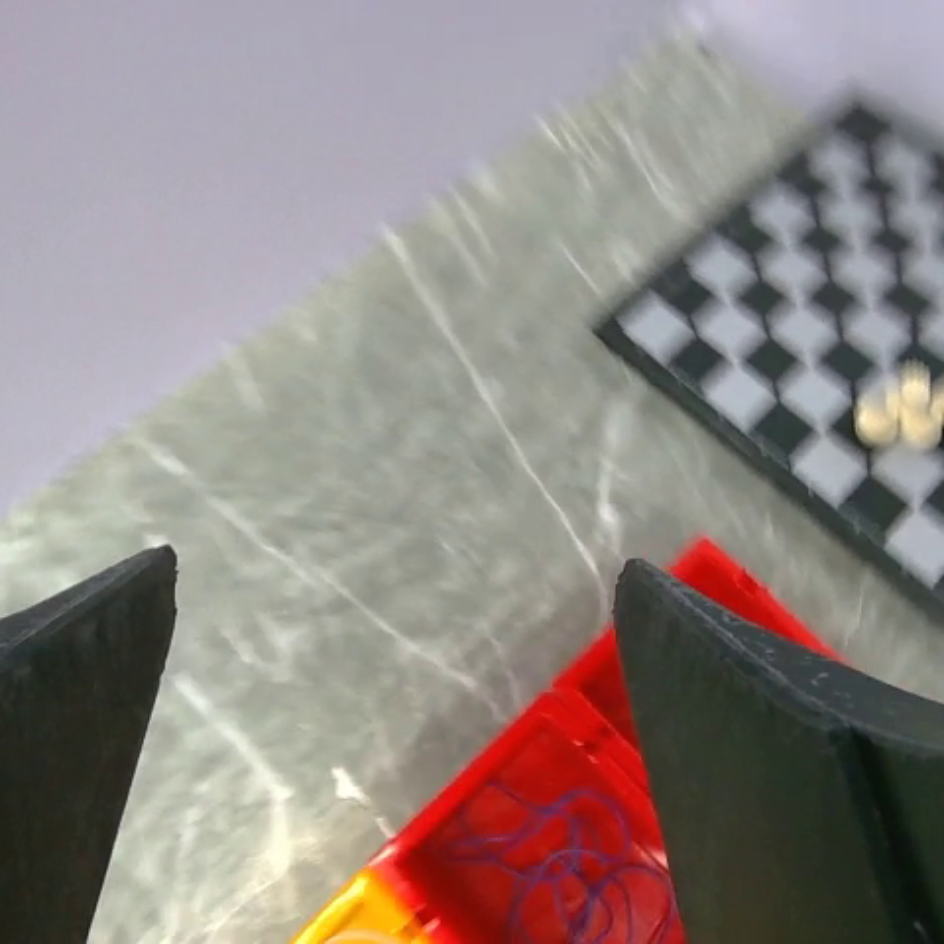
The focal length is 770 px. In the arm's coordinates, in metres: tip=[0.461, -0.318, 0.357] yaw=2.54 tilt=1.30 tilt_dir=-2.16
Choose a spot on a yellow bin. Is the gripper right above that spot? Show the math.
Yellow bin: pixel (362, 915)
Going straight down, the gripper lands at: (430, 736)
Gap right in the image ≈ -0.029 m
Gap up in the image ≈ -0.087 m
Image right, in the arm's axes = (cos(yaw), sin(yaw)) = (cos(2.54), sin(2.54)) = (-0.824, 0.566)
Image up, in the arm's axes = (-sin(yaw), cos(yaw)) = (-0.566, -0.824)
Move = gap right × image right + gap up × image up = -0.029 × (-0.824, 0.566) + (-0.087) × (-0.566, -0.824) = (0.073, 0.055) m
Target = tip + move = (0.461, -0.318) + (0.073, 0.055) = (0.534, -0.263) m
Distance to move = √(0.073² + 0.055²) = 0.091 m
Lined up (within 0.02 m)? 0.091 ≥ 0.02, so no
